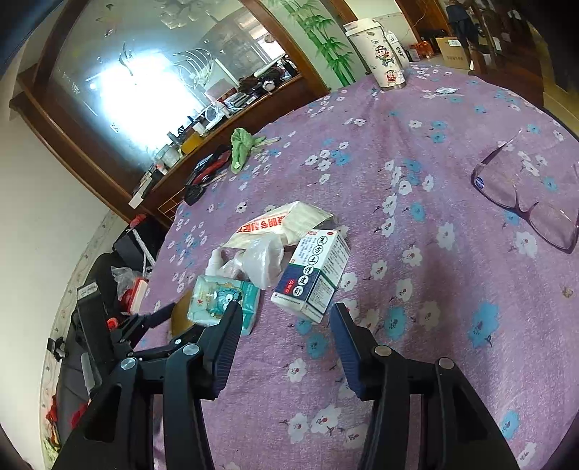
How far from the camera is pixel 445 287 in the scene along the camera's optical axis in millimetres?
135

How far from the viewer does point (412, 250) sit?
16.0cm

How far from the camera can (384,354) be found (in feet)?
0.235

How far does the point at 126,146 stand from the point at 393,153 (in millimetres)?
1523

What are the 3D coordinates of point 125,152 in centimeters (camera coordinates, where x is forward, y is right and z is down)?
(108.3, -106.8, -64.9)

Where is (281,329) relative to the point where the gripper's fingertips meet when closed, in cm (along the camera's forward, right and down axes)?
(7.4, -0.5, 4.0)

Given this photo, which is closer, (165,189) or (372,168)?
(372,168)

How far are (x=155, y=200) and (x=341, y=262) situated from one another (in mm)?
1270

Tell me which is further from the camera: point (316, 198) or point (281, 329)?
point (316, 198)

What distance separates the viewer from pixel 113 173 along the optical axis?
40.67 inches

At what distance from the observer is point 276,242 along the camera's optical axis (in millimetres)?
212

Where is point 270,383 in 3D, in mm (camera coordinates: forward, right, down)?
(173, -14, 121)

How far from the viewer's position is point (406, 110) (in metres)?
0.280

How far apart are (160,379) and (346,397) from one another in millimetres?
124

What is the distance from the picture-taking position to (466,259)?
0.432ft

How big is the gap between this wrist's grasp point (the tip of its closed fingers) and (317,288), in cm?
5.1

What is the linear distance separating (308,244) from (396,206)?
9.8cm

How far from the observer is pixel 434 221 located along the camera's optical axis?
167 millimetres

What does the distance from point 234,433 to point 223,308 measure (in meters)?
0.135

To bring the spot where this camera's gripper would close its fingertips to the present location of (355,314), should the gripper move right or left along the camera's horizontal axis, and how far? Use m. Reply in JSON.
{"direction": "right", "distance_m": 0.056}

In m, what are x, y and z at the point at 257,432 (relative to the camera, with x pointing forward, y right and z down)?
(0.147, -0.025, 0.164)

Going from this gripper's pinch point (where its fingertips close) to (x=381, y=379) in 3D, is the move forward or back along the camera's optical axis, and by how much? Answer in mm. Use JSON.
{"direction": "back", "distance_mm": 66}

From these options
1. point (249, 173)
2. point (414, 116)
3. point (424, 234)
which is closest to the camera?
point (424, 234)

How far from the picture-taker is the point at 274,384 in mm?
171

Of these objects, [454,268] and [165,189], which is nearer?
[454,268]

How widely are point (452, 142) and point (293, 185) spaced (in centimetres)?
24.5

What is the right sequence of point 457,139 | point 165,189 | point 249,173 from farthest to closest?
point 165,189
point 249,173
point 457,139
